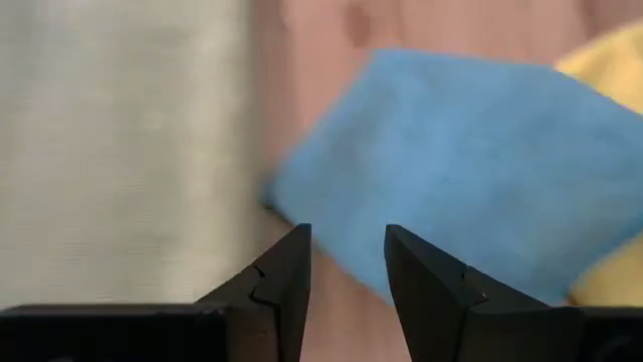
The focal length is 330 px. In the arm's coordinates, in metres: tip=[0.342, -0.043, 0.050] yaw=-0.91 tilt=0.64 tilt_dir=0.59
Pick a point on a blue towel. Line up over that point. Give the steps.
Blue towel: at (452, 161)
Where the gripper would land: (337, 255)
Error right in the image ≈ 0.059 m
Error up in the image ≈ 0.047 m
Image right, in the arm's axes = (cos(yaw), sin(yaw)) = (cos(-0.91), sin(-0.91)) = (0.614, -0.790)
Image up, in the arm's axes = (-sin(yaw), cos(yaw)) = (0.790, 0.614)
Move = error right × image right + error up × image up = 0.059 × (0.614, -0.790) + 0.047 × (0.790, 0.614) = (0.073, -0.018) m
New position = tip + move = (0.342, -0.043) + (0.073, -0.018) = (0.415, -0.061) m
Distance to move = √(0.073² + (-0.018)²) = 0.075 m
Lined up to begin with (within 0.02 m)? 0.075 ≥ 0.02, so no
